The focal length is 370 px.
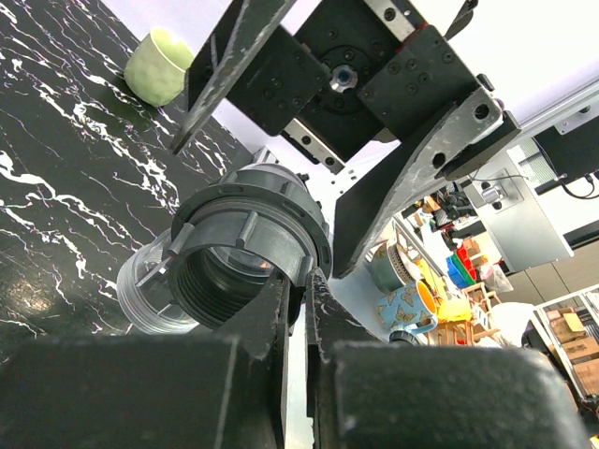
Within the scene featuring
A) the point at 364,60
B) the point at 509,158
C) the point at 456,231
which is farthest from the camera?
the point at 456,231

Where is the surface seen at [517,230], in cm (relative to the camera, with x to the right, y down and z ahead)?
(60.1, 0.7, 100.5)

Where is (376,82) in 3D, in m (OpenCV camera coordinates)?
(0.040, -0.077, 0.193)

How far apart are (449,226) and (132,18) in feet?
4.208

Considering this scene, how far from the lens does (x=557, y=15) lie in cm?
61.4

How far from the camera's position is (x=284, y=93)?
0.200 m

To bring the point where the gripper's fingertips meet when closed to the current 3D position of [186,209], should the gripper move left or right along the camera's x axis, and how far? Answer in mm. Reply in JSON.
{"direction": "left", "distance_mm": 41}

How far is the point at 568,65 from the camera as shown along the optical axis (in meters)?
0.661

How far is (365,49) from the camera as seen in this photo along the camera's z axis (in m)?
0.199

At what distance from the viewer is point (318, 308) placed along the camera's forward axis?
0.098 m

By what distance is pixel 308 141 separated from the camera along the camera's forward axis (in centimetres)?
22.5

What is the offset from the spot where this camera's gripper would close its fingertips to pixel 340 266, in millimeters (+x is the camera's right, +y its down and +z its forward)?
(20, -1, 22)

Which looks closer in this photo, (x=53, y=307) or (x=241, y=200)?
(x=241, y=200)

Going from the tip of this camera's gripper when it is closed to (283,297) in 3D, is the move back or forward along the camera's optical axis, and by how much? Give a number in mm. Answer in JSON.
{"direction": "back", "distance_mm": 38}

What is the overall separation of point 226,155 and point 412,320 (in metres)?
0.522

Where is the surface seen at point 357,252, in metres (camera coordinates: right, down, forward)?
(0.026, 0.011, 0.168)

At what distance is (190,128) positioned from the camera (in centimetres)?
14.0

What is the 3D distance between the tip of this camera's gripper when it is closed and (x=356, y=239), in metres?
0.040

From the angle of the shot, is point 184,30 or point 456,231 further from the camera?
point 456,231

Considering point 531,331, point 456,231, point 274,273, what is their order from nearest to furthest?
point 274,273 < point 456,231 < point 531,331

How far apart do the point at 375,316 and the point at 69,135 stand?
0.679 m

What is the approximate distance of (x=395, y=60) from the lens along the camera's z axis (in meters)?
0.187

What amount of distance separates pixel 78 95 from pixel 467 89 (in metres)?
0.493

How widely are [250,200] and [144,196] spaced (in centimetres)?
40.3

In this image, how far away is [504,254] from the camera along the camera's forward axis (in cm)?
105.8

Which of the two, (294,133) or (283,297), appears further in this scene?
(294,133)

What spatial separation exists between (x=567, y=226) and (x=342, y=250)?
4.894 m
